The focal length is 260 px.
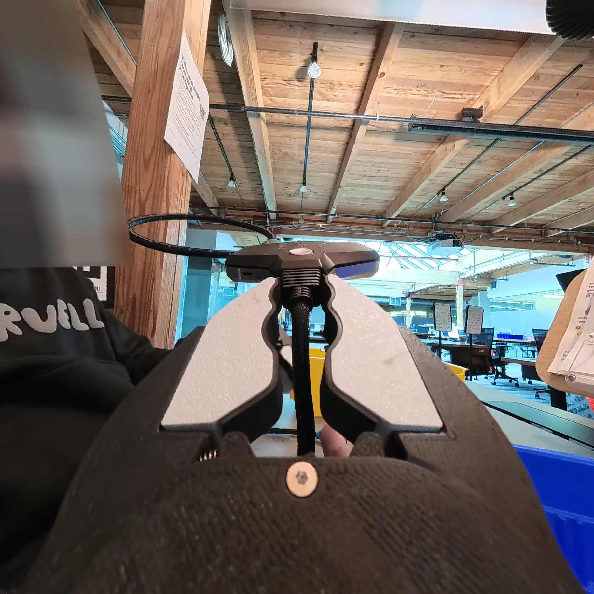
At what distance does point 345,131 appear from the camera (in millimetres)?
3435

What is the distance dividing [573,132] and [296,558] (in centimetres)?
431.2

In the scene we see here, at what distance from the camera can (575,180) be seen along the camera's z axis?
4101mm

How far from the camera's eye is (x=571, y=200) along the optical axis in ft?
15.186

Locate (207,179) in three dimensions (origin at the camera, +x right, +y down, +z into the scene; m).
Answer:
(-1.616, -2.154, 4.816)

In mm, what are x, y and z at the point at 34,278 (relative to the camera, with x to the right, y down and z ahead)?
(-364, -27, 373)

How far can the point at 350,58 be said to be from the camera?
250.2 centimetres

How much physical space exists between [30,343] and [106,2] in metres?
3.311

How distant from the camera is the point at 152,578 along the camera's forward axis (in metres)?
0.039

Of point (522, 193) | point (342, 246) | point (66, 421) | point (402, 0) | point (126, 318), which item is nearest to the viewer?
point (342, 246)

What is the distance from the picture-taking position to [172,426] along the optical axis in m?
0.063

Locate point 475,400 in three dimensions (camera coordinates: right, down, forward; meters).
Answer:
(0.047, 0.027, 0.068)

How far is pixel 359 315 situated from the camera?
0.099m

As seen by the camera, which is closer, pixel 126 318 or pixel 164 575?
pixel 164 575

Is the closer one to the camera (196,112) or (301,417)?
(301,417)

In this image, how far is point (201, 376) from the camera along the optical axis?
0.247ft

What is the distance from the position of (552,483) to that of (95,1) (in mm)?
3601

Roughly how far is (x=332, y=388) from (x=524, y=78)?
3618 mm

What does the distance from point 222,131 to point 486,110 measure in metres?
3.154

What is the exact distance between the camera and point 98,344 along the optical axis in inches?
17.23

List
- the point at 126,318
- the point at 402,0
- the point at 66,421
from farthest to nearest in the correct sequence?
the point at 402,0 → the point at 126,318 → the point at 66,421

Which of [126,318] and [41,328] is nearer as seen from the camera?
[41,328]

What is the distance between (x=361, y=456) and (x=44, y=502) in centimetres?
30.2
